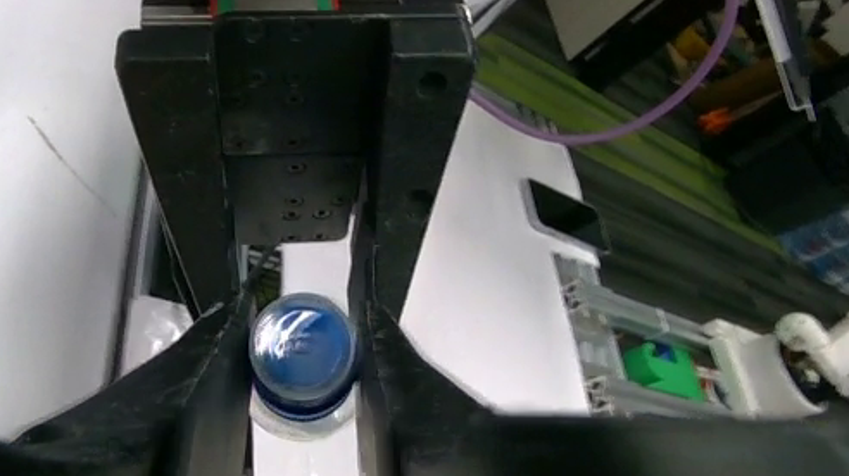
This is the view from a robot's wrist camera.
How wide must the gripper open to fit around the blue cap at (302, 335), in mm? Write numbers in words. seventeen millimetres
